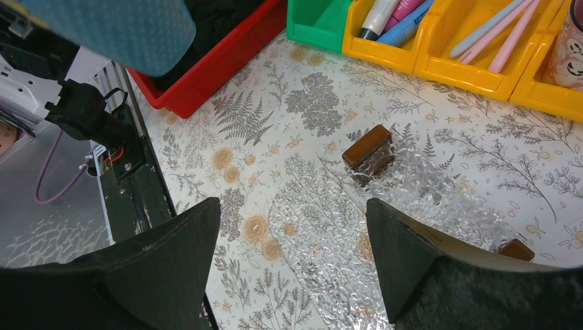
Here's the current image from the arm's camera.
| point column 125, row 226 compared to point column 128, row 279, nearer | point column 128, row 279 |
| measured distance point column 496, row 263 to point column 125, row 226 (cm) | 58.1 |
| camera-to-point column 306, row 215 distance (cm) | 41.6 |
